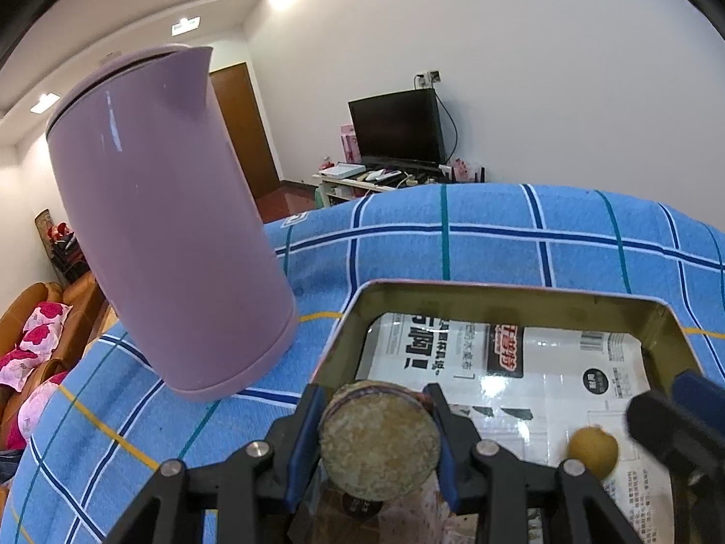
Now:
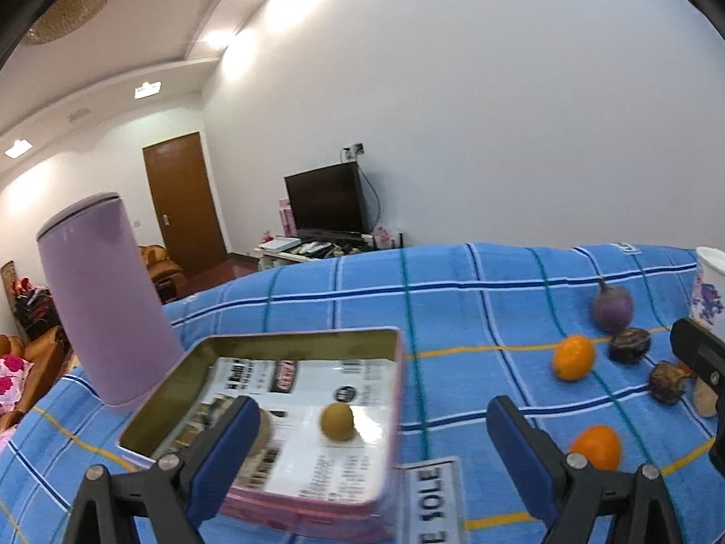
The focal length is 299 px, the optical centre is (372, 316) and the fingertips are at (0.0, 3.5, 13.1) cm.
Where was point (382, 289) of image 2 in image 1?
[596, 238]
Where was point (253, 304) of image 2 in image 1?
[419, 232]
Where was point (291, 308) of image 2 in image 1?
[482, 245]
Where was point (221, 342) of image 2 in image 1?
[394, 289]
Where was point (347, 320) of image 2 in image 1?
[563, 273]
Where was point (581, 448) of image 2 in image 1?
out of view
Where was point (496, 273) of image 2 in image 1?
[688, 244]
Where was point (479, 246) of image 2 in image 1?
[669, 209]
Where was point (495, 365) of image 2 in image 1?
[707, 352]
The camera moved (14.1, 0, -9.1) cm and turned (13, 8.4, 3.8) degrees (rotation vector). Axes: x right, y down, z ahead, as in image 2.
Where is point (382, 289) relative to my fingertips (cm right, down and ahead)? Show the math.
Match in image 1: (596, 238)
Lens distortion: too large to triangulate
Estimated depth ≈ 32.0 cm
Right of the camera = (x - centre x) × depth / focal length = (382 - 372) × 32.0 / 299 = 1.1 cm
Down from the camera = (y - centre y) × depth / focal length = (289 - 316) × 32.0 / 299 = -2.9 cm
Offset = (right, down, depth) - fingertips = (1.1, -2.9, 32.0) - (0.0, 3.5, 13.1) = (1.1, -6.4, 18.9) cm
Is that point where the fingertips would close? no
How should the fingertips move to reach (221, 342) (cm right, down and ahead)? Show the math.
Match in image 1: (394, 289)
Lens distortion: too large to triangulate
Estimated depth ≈ 27.1 cm
Right of the camera ≈ -15.1 cm
Down from the camera ≈ 2.5 cm
Offset = (right, down, depth) - fingertips = (-15.1, 2.5, 27.1) - (0.0, 3.5, 13.1) = (-15.1, -1.0, 14.0) cm
Is that point where the fingertips would close? no
